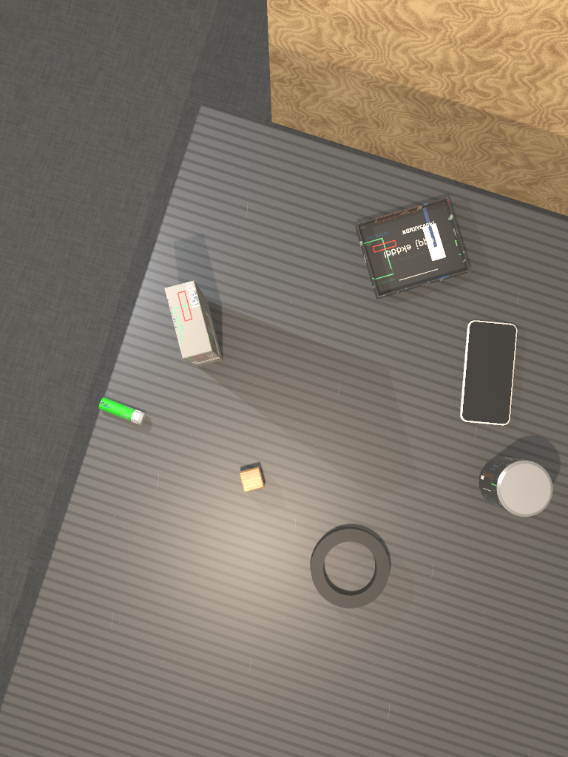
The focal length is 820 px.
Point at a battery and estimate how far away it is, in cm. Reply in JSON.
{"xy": [122, 411], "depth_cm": 117.5}
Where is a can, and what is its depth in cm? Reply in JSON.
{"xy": [515, 486], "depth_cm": 107.9}
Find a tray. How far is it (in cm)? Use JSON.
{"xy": [412, 248], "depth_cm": 120.1}
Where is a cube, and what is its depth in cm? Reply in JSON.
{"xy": [251, 479], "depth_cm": 116.0}
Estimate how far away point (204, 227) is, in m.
1.21
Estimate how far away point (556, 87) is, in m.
1.51
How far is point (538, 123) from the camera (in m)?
1.68
